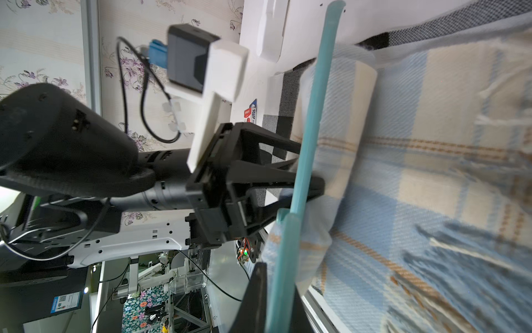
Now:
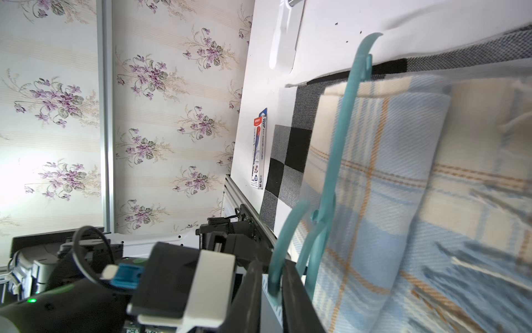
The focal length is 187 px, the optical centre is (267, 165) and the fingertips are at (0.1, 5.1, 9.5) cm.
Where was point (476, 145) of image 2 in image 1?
[454, 116]
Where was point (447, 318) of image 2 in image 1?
[425, 304]
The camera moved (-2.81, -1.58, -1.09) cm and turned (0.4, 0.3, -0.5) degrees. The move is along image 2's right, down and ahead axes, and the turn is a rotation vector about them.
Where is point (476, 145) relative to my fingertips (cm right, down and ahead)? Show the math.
Match in image 1: (454, 116)
Lens distortion: small
With the camera's turn undone = (454, 116) rotated by (-0.4, -0.3, 0.5) degrees = (452, 119)
Shift in y = 119 - 145 = -26 px
Pixels from centre = 119 - 165 = -46 px
Depth = (focal length × move down - pixels from centre × move ahead) / shift = (187 × (-1.58) - (-46) × (-1.09)) / (-26) = (-295.46 - 50.14) / (-26) = -345.6 / (-26) = 13.3 cm
Right of the camera = (x - centre x) × depth / focal length = (476 - 267) × 13.3 / 187 = 14.9 cm
Down from the camera = (y - centre y) × depth / focal length = (145 - 165) × 13.3 / 187 = -1.4 cm
From the fingertips = (right, down, depth) - fingertips = (14.9, -1.4, 13.3) - (0.1, 5.1, 9.5) = (14.8, -6.5, 3.8) cm
Between the fingers? no
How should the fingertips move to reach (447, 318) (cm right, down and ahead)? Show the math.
Match in image 1: (425, 304)
Lens distortion: small
With the camera's turn undone = (425, 304) rotated by (-0.4, -0.3, 0.5) degrees = (423, 307)
Shift in x = 423 - 447 = -24 px
Pixels from centre = 423 - 267 = 156 px
Depth = (focal length × move right - pixels from centre × move ahead) / shift = (187 × (-2.81) - 156 × (-1.09)) / (-24) = (-525.47 - (-170.04)) / (-24) = -355.43 / (-24) = 14.8 cm
Right of the camera ≈ 14.3 cm
Down from the camera ≈ 11.3 cm
From the fingertips = (right, down, depth) - fingertips = (14.3, 11.3, 14.8) - (0.1, 5.1, 9.5) = (14.2, 6.2, 5.3) cm
Between the fingers? no
